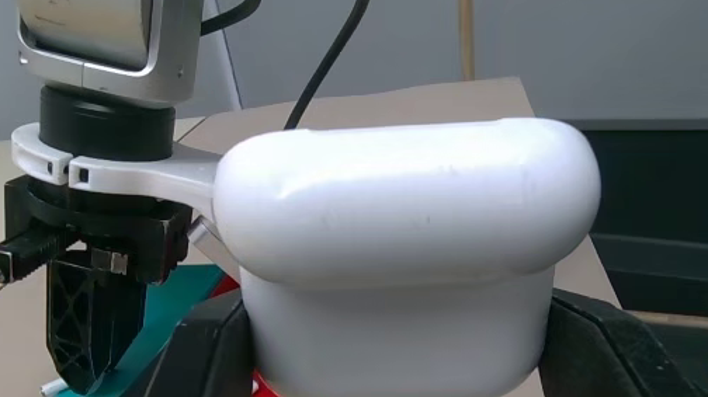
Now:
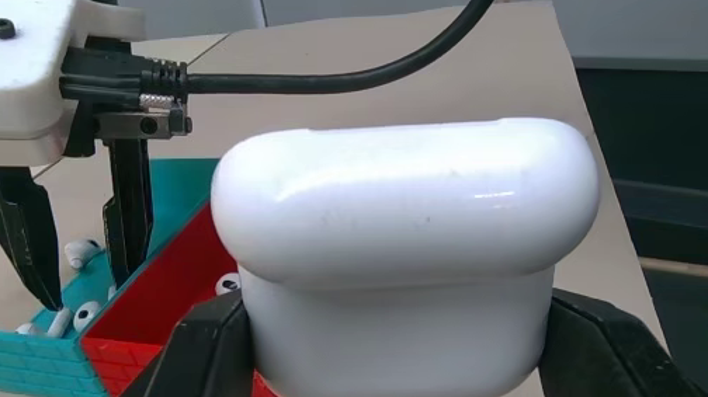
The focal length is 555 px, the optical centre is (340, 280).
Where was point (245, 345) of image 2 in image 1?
on the gripper
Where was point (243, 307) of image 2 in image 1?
on the gripper
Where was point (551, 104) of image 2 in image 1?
hidden
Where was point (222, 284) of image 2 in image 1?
out of view
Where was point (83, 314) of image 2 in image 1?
out of view
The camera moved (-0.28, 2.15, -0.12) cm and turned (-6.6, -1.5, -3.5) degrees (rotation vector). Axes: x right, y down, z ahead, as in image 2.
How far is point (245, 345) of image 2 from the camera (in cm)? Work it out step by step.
In image 1: it moves with the camera, so can't triangulate
Depth by eye ≈ 8.9 cm
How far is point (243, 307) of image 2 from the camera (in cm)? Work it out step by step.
In image 1: it moves with the camera, so can't triangulate
Depth by eye ≈ 8.9 cm
